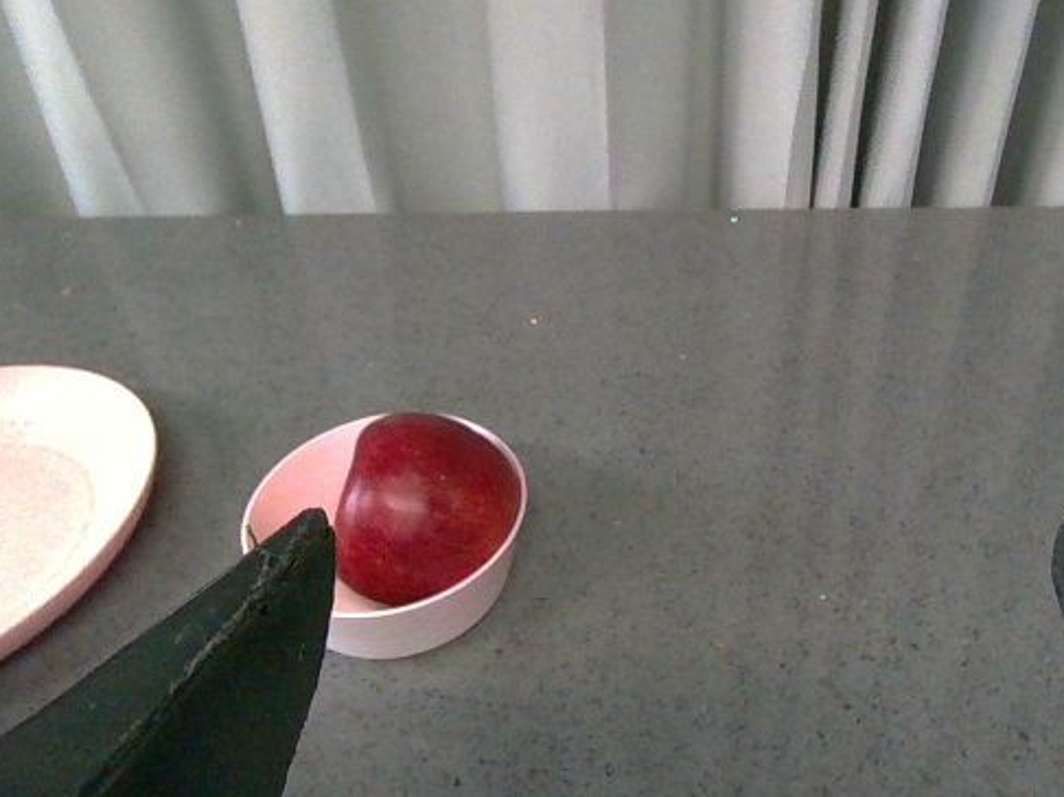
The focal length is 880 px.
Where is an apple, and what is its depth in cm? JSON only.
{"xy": [430, 502], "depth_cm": 35.0}
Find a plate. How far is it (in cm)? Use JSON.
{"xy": [36, 449], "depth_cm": 47.2}
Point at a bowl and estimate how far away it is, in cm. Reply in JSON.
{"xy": [371, 629], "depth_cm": 34.4}
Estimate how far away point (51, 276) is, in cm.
64.6
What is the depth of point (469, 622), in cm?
37.4
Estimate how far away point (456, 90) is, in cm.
70.8
